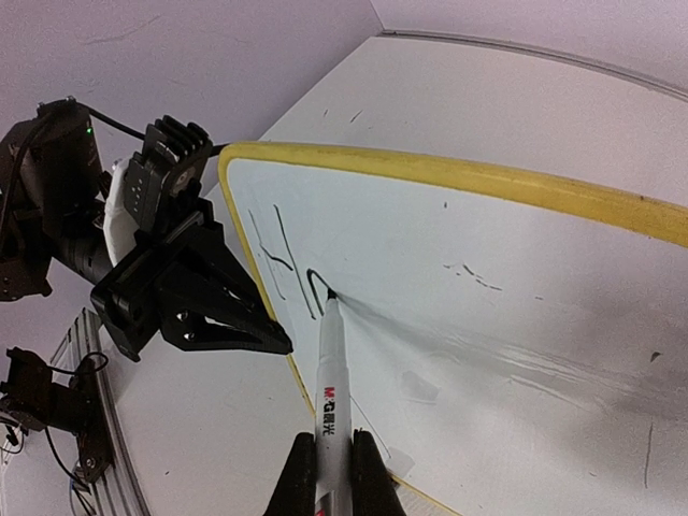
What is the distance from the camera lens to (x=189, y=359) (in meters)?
0.393

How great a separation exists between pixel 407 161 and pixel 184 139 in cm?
10.5

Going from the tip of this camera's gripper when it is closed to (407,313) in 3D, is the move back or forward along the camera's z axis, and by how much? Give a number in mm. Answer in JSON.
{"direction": "forward", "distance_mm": 20}

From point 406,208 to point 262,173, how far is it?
2.34 inches

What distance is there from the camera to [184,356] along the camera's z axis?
40.0cm

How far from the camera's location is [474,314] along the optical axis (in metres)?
0.093

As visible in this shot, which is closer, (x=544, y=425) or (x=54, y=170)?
(x=544, y=425)

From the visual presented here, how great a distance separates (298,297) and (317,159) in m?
0.074

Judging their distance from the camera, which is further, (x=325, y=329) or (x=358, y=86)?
(x=358, y=86)

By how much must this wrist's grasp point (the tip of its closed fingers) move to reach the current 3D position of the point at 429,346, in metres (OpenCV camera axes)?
(0.028, -0.023, 0.022)

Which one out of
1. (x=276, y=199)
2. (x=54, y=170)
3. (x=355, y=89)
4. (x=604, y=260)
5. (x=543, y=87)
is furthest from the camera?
(x=355, y=89)

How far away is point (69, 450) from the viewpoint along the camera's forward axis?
0.404 m

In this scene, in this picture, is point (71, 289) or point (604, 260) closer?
point (604, 260)

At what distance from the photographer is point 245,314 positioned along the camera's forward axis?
0.195 meters

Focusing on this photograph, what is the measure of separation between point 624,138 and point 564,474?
31.9 cm

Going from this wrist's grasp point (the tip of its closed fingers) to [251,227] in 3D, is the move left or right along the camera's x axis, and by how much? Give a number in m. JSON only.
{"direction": "left", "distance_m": 0.039}

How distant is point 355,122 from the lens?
1.531 feet

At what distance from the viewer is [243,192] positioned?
146mm

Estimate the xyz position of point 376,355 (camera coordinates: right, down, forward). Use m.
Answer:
(0.016, 0.039, 0.144)

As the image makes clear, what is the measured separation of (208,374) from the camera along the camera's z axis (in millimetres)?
368

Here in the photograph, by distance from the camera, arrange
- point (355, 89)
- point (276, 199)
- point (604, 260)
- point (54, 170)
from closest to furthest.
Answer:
1. point (604, 260)
2. point (276, 199)
3. point (54, 170)
4. point (355, 89)

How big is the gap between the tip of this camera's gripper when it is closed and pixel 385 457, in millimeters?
148

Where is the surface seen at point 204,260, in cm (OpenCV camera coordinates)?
(-7.5, 0.1, 20.2)

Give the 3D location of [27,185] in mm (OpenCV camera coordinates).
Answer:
(-196, -47, 176)

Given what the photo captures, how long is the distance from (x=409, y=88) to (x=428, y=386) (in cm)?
42.8

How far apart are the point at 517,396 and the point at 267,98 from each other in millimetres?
592

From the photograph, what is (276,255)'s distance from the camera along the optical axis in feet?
0.509
